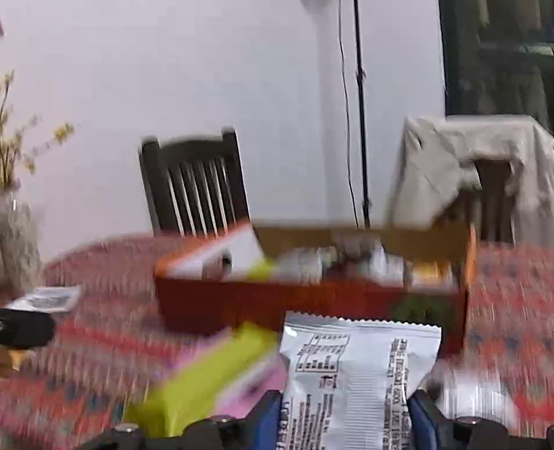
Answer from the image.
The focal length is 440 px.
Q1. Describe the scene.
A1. A gripper holds a white packet with printed text above a table covered with a patterned red cloth. An open box filled with assorted items sits on the table, with green and pink items in front of it. Behind the table are dark wooden chairs, one draped with a pale cloth, and a plain white wall.

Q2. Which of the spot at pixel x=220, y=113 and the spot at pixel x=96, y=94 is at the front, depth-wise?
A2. the spot at pixel x=96, y=94

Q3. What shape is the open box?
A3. Rectangular, with low sides.

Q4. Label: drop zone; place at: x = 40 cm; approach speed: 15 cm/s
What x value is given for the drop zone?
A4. The drop zone's x value is 40 cm.

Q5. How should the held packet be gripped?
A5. Gently, without crushing or tearing it.

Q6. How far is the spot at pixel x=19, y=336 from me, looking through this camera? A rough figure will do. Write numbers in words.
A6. twenty-five centimetres

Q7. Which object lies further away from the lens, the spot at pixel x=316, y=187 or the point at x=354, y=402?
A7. the spot at pixel x=316, y=187

